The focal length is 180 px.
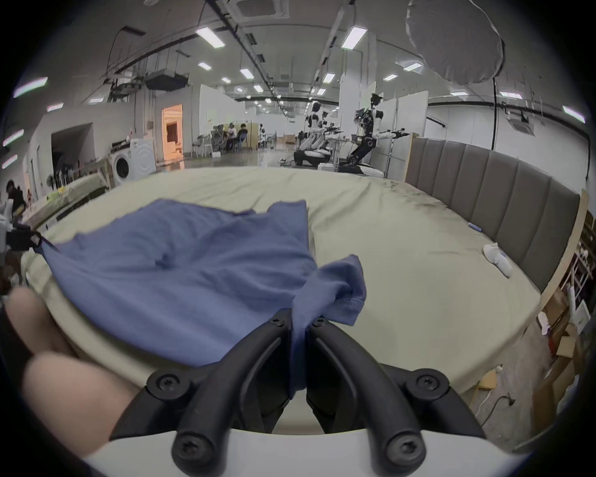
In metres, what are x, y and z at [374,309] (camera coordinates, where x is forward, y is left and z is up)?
(0.209, -0.100, -0.092)

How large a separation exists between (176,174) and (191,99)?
7430 mm

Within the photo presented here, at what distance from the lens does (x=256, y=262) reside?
0.801 feet

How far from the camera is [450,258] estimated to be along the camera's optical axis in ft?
1.049

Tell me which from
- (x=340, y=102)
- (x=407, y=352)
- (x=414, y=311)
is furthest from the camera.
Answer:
(x=340, y=102)

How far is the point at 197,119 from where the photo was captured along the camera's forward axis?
5.382 m

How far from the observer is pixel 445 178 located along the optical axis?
705mm

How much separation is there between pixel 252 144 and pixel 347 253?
8.014 meters

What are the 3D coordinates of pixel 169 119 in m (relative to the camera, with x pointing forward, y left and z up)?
(5.384, 5.671, 5.276)

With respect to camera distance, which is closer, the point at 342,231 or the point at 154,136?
the point at 342,231

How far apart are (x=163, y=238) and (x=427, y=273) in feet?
1.684

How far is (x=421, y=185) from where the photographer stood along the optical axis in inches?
36.28

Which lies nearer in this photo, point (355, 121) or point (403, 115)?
point (403, 115)

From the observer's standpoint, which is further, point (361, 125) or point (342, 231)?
point (361, 125)

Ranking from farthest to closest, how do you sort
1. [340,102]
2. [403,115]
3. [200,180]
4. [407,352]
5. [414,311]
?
[340,102] → [403,115] → [200,180] → [414,311] → [407,352]

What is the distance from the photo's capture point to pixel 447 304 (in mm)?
209

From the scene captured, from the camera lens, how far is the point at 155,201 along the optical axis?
1.535 feet

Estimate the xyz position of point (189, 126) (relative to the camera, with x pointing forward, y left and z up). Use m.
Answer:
(5.505, 4.472, 4.597)

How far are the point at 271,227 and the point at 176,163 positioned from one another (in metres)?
6.549

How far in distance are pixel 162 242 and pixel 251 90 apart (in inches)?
363.69

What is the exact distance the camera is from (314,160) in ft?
12.764

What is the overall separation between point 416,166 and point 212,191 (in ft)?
3.906

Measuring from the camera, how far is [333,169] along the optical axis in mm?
3451
